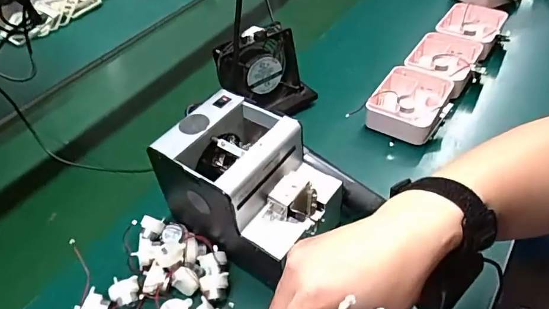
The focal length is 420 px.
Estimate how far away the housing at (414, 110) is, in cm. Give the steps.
Edges: (368, 97), (439, 122)
True span ≈ 11.8 cm
Span in the image = √((439 − 368)² + (122 − 97)²) = 75 px
Depth = focal length × true span ÷ span in the image = 420 × 11.8 ÷ 75 = 66.1 cm
